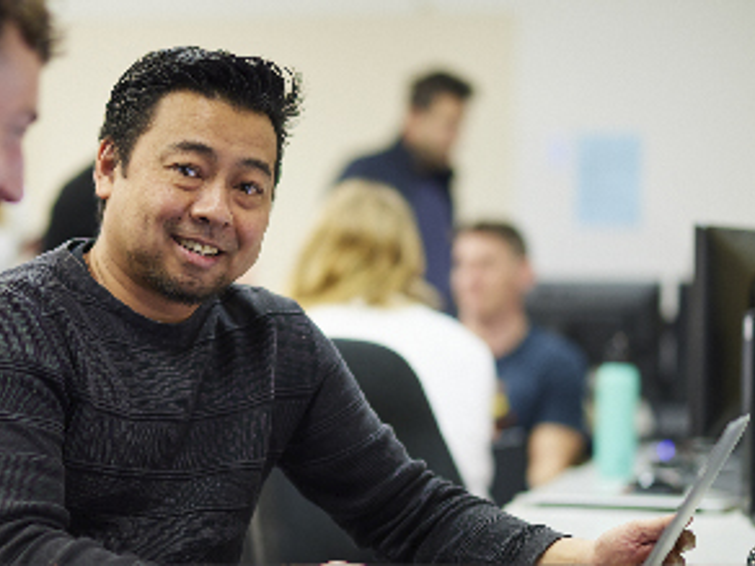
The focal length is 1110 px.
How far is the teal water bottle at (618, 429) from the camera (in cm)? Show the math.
Edge pixels: (616, 361), (616, 482)
Real size ≈ 23.3 cm
Apparent size = 482 − 361 = 121 px
Depth = focal length × real size ÷ apparent size = 1110 × 23.3 ÷ 121 = 213.7 cm
